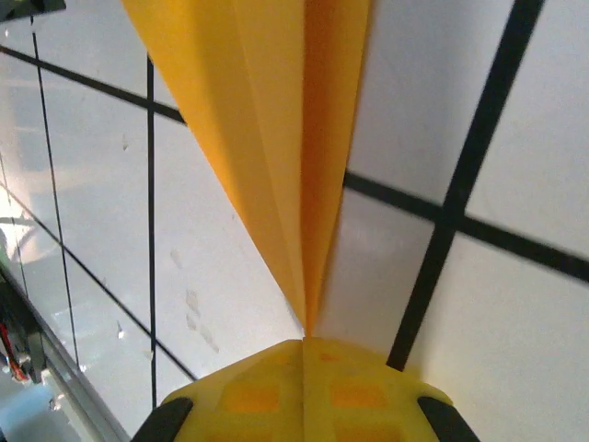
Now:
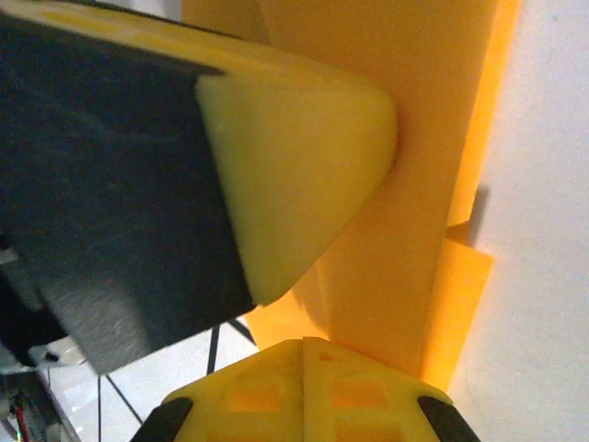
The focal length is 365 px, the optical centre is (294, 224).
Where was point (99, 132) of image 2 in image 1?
out of view
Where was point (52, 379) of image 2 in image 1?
[29, 288]
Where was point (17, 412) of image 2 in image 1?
[0, 329]
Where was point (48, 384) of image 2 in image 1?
[26, 295]
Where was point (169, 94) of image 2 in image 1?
out of view
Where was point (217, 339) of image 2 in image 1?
[153, 141]
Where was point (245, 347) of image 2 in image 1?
[177, 133]
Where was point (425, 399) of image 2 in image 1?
on the gripper
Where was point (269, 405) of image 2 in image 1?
on the gripper
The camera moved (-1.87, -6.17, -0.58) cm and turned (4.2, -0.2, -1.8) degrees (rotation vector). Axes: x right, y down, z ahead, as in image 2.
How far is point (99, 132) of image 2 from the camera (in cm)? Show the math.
Same point in image 1: out of view, so can't triangulate
Depth ≈ 4.0 cm
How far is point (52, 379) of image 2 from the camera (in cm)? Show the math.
Same point in image 1: (29, 288)
Lens distortion: small
With the camera's turn undone = (29, 288) rotated by (-4.2, 0.2, 1.8) degrees = (25, 307)
Disparity in y = 307 - 379 = -72 px
Pixels from centre = 307 - 224 = 83 px
Depth = (focal length × move down - pixels from centre × move ahead) / disparity = (365 × (-6.17) - 83 × (-0.58)) / (-72) = (-2252.05 - (-48.14)) / (-72) = -2203.91 / (-72) = 30.6 cm
